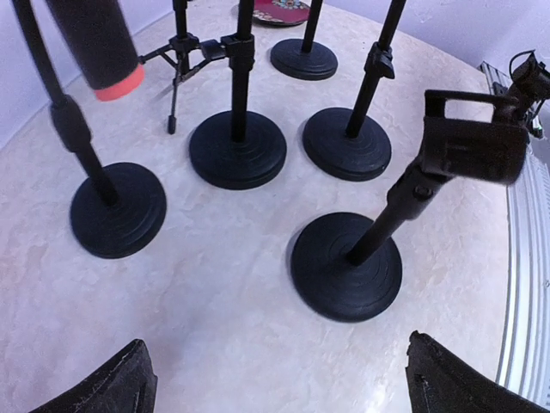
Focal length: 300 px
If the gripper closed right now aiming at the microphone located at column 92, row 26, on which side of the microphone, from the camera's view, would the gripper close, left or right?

Right

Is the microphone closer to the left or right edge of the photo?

Left

